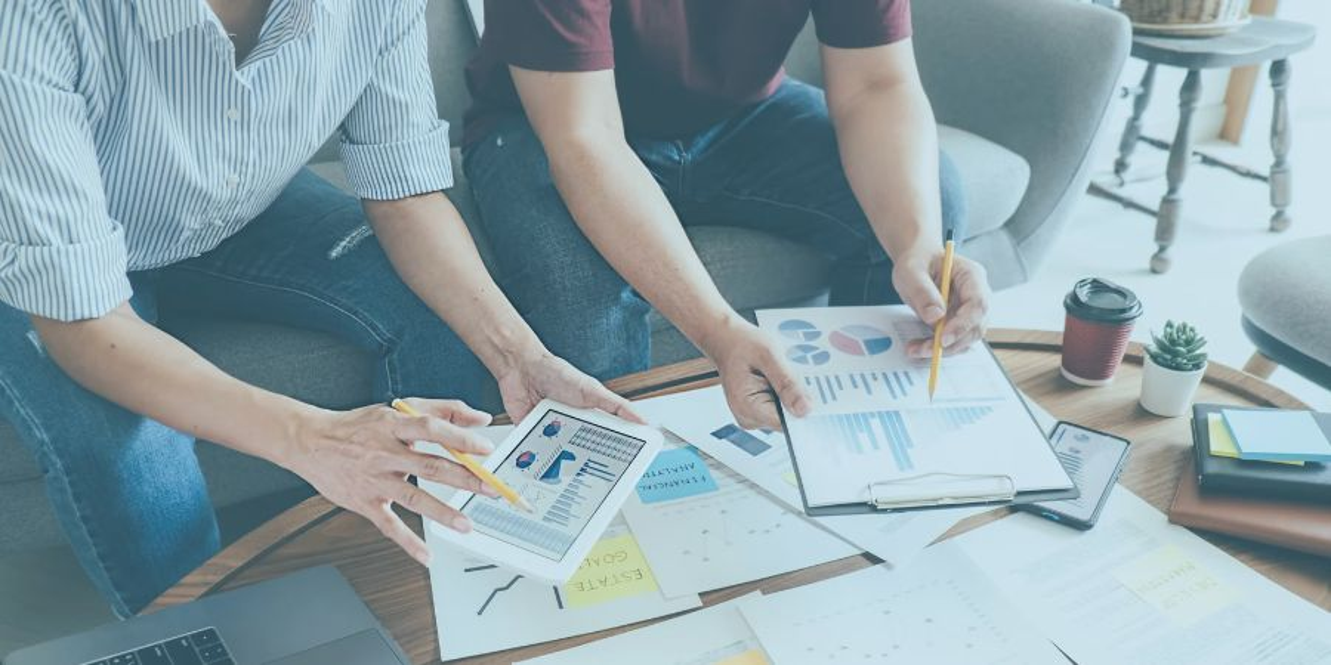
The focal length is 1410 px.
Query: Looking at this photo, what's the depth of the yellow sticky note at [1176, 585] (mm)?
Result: 1121
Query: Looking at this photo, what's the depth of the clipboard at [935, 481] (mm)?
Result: 1134
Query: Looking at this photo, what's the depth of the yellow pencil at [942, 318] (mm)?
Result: 1286
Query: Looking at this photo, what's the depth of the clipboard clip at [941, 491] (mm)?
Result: 1124
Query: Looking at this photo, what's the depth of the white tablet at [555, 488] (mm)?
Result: 1139
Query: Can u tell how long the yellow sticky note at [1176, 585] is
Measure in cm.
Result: 9.2
